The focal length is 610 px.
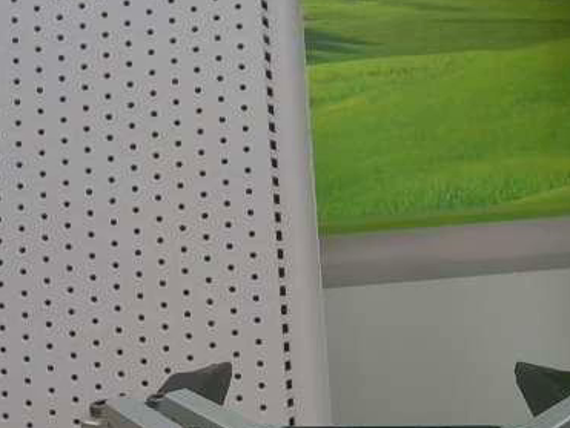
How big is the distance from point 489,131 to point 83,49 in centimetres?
69.8

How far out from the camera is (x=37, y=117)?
0.48 metres

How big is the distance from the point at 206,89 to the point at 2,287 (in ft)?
0.69

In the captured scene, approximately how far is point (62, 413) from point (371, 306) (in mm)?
596

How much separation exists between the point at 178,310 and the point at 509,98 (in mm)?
742

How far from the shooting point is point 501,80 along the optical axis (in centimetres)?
98.8

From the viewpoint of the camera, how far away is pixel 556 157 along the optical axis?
96.7 centimetres

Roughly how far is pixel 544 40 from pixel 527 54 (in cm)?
3.8

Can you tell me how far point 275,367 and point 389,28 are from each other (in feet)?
2.39

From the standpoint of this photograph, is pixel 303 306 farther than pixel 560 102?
No

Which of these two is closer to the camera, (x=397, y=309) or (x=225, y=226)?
(x=225, y=226)

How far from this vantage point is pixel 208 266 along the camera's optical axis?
18.07 inches

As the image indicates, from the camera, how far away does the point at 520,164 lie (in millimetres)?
971

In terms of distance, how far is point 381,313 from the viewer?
3.170 ft

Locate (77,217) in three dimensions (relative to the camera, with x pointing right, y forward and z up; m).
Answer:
(-0.154, 0.469, -0.003)

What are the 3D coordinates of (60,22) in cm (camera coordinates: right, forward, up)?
(-17.1, 48.8, 14.7)

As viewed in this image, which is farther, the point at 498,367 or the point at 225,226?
the point at 498,367

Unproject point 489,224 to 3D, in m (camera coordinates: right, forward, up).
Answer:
(0.335, 0.965, -0.018)

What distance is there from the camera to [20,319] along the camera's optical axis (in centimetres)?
46.5

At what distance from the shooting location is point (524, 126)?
0.98 m

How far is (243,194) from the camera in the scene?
46.3cm
